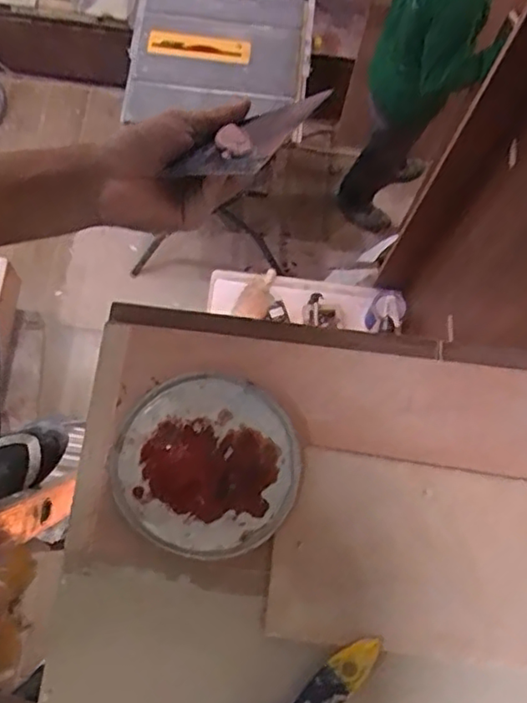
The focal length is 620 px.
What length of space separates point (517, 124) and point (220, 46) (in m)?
0.983

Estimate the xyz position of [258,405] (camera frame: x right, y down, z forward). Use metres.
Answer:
(-0.004, 0.045, 0.509)

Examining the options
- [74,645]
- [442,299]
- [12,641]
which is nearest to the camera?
[74,645]

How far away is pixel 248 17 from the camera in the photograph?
1.869 metres

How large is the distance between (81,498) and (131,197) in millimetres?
247

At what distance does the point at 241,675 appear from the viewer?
46.1 cm

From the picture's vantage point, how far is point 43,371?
7.834 feet

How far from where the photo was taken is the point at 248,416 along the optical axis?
0.507m

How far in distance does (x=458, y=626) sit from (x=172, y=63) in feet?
5.662

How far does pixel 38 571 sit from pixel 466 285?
1.815 metres

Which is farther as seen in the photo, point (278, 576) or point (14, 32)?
point (14, 32)

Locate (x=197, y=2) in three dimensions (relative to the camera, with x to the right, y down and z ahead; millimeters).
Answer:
(-200, -1042, 1923)

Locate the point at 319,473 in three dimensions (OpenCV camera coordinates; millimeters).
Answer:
(47, 102, 511)

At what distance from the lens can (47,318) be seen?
243.9 cm

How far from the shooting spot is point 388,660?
1.536ft

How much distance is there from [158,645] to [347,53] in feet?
6.320

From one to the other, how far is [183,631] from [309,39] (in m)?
1.710

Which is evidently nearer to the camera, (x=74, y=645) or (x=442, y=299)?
(x=74, y=645)

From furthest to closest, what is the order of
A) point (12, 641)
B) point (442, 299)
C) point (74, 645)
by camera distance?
1. point (12, 641)
2. point (442, 299)
3. point (74, 645)

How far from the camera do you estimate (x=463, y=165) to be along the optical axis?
4.497 feet

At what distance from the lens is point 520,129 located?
1122 millimetres

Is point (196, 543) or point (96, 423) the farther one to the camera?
point (96, 423)

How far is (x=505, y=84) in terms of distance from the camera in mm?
1117
